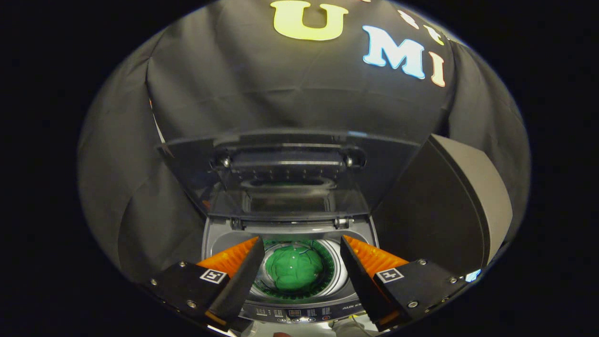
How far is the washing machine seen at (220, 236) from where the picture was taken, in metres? Approx. 0.276 m.
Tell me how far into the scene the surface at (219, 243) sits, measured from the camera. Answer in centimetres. Approx. 26.8 cm.
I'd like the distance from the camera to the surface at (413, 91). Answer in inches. Approx. 21.4 in.
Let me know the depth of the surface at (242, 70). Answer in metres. Approx. 0.426 m.
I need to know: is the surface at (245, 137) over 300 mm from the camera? Nope.
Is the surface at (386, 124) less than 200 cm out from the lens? Yep.
